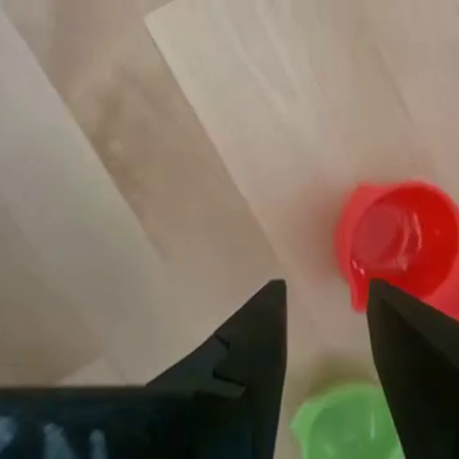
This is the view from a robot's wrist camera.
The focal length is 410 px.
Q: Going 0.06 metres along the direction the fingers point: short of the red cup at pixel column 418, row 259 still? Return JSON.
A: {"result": true}
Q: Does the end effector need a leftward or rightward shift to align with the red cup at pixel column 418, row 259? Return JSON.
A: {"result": "right"}
